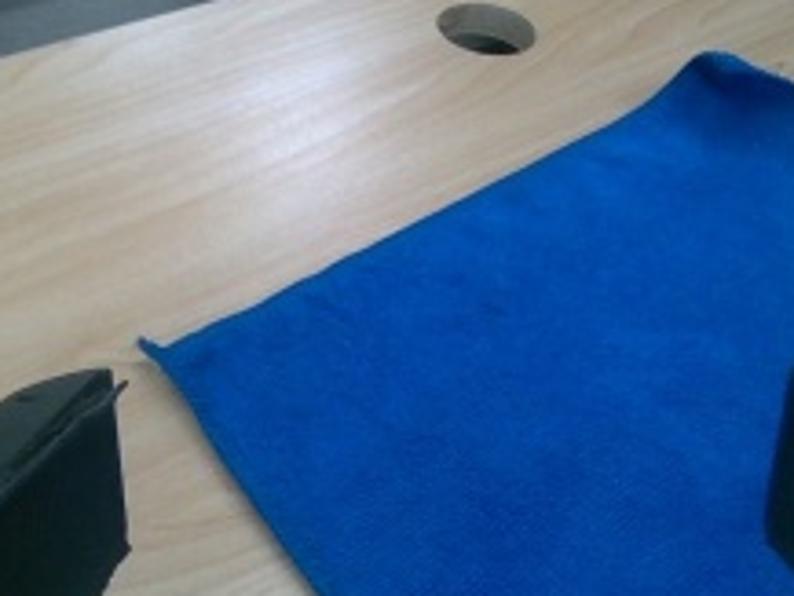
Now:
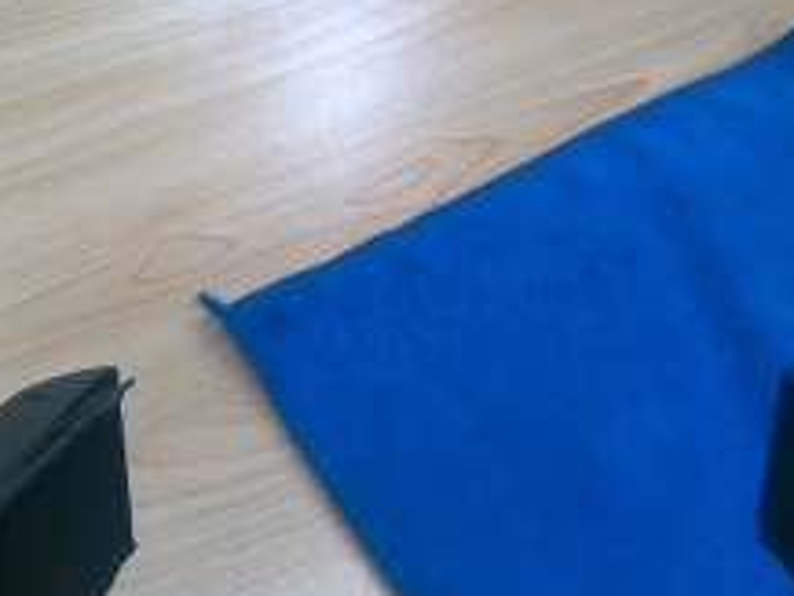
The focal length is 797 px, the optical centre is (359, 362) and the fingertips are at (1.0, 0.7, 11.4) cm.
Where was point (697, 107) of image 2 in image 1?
[585, 159]
